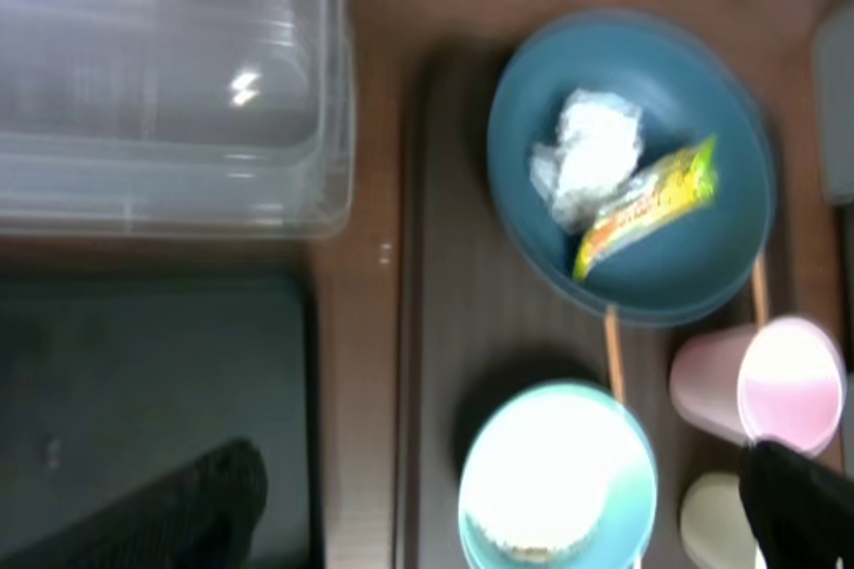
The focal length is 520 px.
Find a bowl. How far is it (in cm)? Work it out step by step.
Location: (617, 52)
Endpoints: (516, 54), (744, 282)
Span in pixels = sqrt((744 - 516)**2 + (282 - 54)**2) = 322 px
Physical span ~ 20.4 cm
Distance = focal length * physical span / span in pixels = 520 * 20.4 / 322 = 32.9 cm
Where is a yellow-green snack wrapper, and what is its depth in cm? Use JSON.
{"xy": [674, 187], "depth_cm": 35.7}
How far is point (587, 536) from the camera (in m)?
0.323
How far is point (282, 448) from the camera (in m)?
0.293
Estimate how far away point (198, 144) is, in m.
0.294
